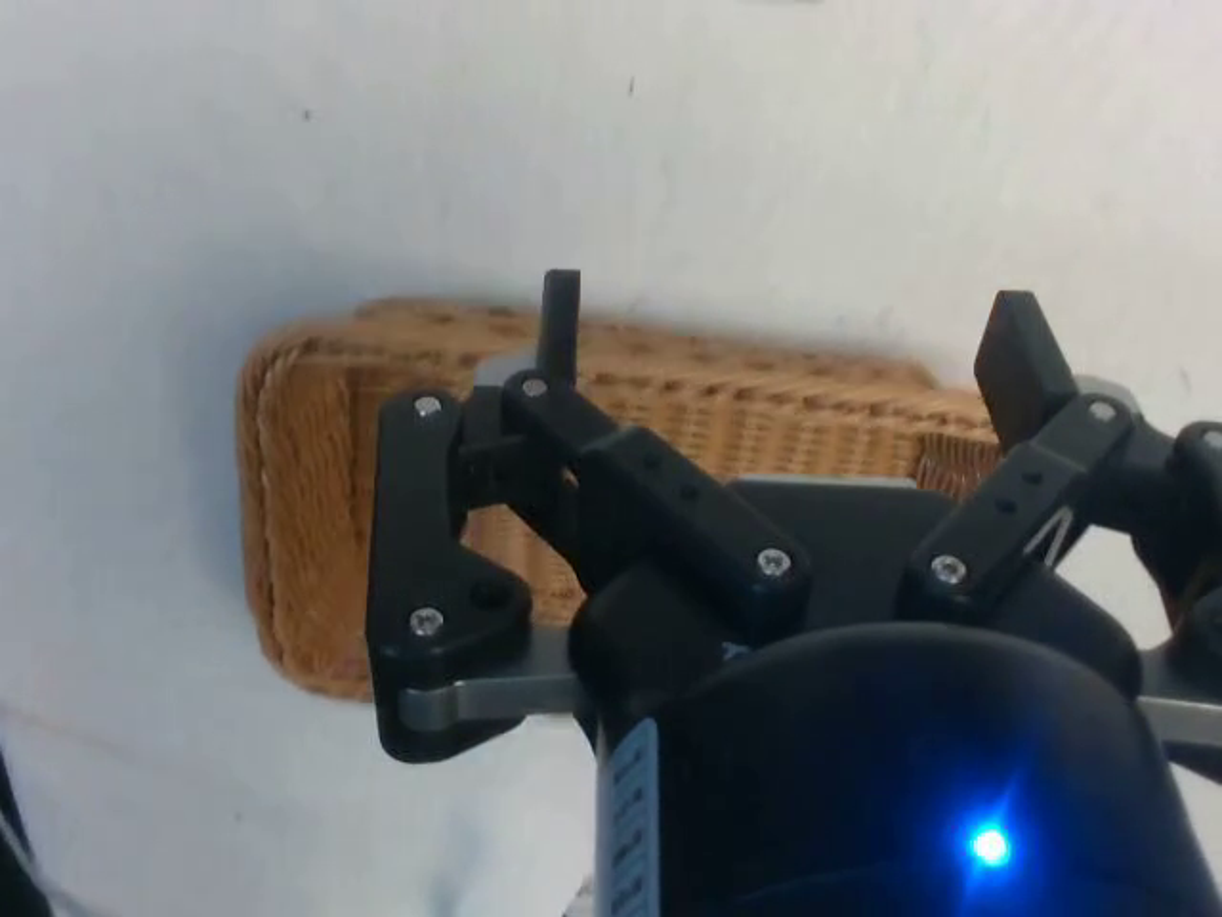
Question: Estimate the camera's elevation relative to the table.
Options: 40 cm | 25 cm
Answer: 40 cm

